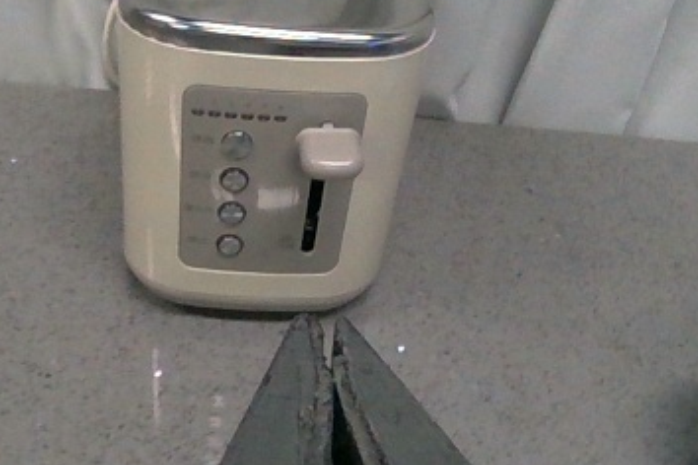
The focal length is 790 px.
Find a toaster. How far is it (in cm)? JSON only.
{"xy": [271, 30], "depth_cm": 33.6}
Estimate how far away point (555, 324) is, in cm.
46.7
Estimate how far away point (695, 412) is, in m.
0.42
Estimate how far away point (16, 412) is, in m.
0.39
